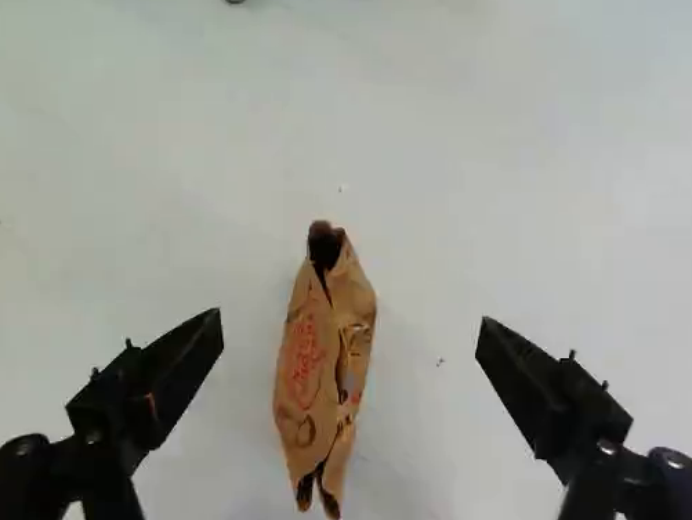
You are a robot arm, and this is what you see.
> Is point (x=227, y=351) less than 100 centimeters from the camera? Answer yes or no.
Yes.
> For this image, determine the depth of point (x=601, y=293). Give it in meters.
Estimated at 0.776 meters.
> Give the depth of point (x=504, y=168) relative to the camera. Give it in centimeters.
Roughly 82.6 centimeters.
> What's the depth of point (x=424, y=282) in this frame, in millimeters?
Depth: 786 millimeters.
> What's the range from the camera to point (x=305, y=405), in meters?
I'd estimate 0.540 meters.
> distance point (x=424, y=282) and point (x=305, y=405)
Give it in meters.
The distance is about 0.396 meters.
